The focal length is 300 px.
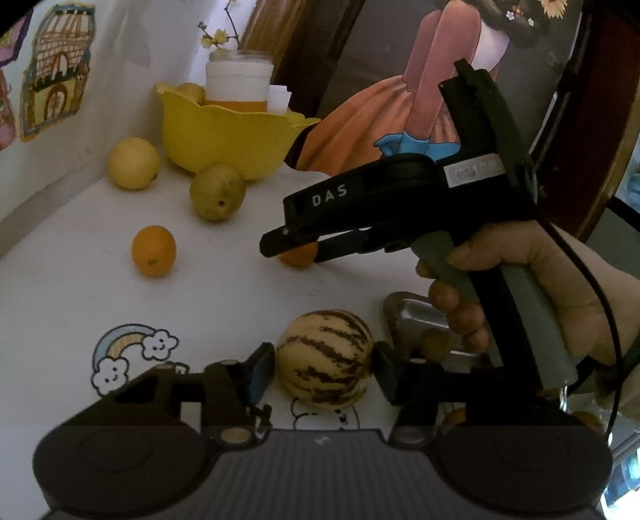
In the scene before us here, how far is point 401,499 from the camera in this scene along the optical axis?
4.0 cm

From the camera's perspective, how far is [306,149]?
2.213 feet

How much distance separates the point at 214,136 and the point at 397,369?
285 mm

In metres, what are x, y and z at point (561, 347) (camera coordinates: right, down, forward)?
(0.128, 0.038, 0.117)

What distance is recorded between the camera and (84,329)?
0.13 m

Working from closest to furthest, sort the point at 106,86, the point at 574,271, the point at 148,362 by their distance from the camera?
the point at 574,271
the point at 148,362
the point at 106,86

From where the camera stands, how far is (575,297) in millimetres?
109

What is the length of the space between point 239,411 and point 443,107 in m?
0.78

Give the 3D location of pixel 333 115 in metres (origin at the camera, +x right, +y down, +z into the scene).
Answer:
(0.025, -0.380, 0.625)

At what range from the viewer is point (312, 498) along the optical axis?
0.134 ft

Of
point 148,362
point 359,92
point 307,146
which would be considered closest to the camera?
point 148,362

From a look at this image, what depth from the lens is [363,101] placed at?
23.77 inches

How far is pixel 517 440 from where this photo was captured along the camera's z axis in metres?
0.05

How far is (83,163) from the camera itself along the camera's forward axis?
199 millimetres

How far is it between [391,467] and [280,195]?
358 mm

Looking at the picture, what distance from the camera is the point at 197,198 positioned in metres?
0.24

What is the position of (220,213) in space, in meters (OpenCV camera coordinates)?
(-0.090, -0.056, 0.246)

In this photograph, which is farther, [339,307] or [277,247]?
[339,307]

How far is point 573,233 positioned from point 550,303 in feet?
2.49

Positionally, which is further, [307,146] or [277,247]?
[307,146]

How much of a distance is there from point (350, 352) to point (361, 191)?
7.5 cm

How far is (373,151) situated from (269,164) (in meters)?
0.42

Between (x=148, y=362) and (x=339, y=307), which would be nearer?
(x=148, y=362)
